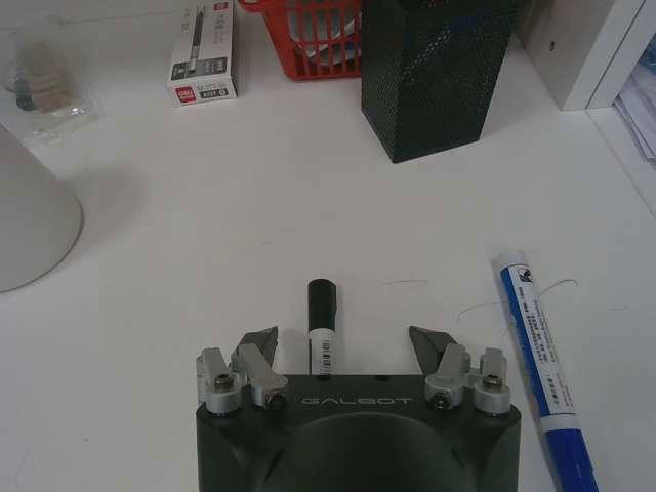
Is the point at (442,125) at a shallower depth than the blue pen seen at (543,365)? no
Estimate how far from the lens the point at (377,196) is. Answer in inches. 11.2 in
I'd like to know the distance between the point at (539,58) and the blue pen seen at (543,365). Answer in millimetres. 279 mm
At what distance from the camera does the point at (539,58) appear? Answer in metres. 0.345 m
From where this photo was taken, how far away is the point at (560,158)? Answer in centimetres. 29.1 cm
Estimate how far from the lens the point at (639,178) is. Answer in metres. 0.275 m
